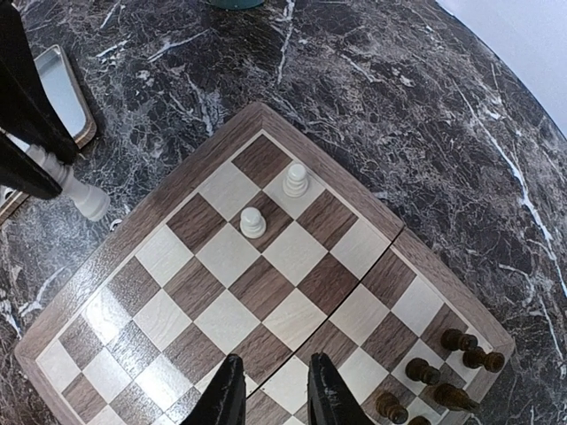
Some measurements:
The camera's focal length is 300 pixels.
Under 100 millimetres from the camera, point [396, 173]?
No
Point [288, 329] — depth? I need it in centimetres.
17.7 centimetres
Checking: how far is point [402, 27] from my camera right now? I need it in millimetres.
284 millimetres
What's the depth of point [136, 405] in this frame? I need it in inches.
6.3 inches
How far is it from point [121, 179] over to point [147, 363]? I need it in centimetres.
14.6 centimetres
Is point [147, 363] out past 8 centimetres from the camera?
Yes
